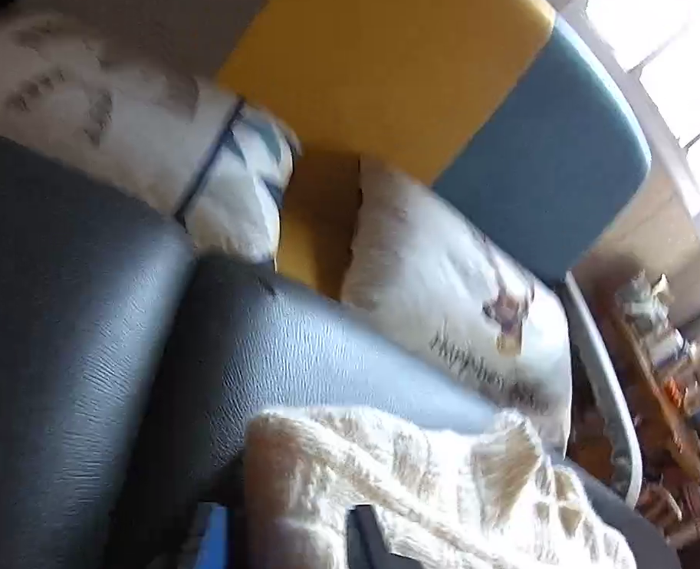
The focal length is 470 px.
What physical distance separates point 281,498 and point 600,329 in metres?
1.407

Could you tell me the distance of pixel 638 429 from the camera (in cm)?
100.1

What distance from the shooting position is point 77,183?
20.8 cm

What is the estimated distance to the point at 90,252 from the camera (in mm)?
188

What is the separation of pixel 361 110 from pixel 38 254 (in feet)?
1.966

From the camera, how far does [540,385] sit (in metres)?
0.711

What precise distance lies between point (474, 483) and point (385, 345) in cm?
10.1

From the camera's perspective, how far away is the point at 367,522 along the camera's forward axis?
0.340ft

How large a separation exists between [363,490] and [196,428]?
0.068m

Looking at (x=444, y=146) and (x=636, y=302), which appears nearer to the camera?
(x=444, y=146)

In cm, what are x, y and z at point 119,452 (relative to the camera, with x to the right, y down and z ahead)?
(-8.0, 5.6, 14.3)

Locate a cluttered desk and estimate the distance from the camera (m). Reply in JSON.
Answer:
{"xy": [690, 376], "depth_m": 1.115}

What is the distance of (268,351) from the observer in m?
0.218

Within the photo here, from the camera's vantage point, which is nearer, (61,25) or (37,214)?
(37,214)

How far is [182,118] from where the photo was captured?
46.2 cm

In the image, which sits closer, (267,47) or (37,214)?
(37,214)

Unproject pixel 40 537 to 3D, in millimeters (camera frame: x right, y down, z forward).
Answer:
(-92, 72, 103)

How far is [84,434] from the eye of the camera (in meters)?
0.136
